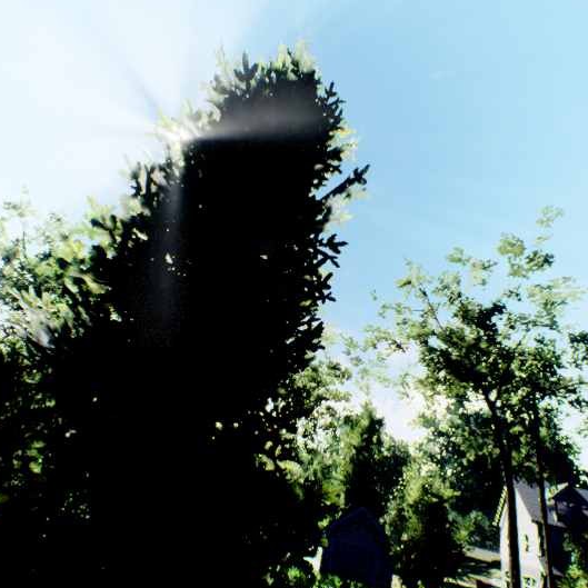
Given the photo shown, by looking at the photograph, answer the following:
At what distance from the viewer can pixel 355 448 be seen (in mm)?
60347

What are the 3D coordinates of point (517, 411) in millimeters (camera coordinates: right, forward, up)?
(13576, 20809, -7164)

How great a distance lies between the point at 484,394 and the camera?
23.5 meters

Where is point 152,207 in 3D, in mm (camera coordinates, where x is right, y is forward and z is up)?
(-1809, 4707, 1106)

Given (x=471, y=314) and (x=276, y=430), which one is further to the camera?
(x=471, y=314)

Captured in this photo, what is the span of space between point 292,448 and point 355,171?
2053 cm

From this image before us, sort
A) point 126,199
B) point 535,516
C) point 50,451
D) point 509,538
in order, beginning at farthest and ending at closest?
1. point 535,516
2. point 509,538
3. point 126,199
4. point 50,451

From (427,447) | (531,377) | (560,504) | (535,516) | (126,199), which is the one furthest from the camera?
(427,447)

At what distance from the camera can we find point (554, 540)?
28085mm

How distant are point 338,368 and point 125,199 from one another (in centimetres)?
1727

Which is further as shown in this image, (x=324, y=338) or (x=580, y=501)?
(x=580, y=501)

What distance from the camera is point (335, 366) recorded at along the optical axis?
2122cm

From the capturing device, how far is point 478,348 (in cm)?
2499

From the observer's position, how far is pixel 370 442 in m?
60.8

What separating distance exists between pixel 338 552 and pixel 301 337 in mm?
28058

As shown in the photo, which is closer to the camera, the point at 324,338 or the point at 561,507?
the point at 324,338

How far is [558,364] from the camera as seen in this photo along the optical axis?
21178 millimetres

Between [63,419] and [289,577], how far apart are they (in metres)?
20.5

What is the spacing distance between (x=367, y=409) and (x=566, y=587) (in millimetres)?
50717

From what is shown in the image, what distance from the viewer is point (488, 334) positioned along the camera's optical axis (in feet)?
74.7

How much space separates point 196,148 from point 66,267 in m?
3.19

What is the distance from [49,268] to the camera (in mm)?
5817

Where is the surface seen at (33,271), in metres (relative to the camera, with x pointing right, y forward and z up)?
(-21.93, 30.93, 1.80)
